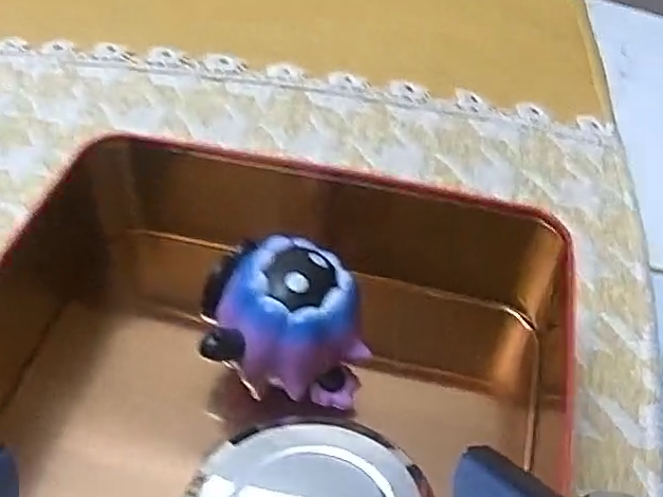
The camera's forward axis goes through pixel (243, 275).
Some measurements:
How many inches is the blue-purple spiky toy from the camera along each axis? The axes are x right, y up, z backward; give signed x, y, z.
(0.6, -0.5, -9.6)
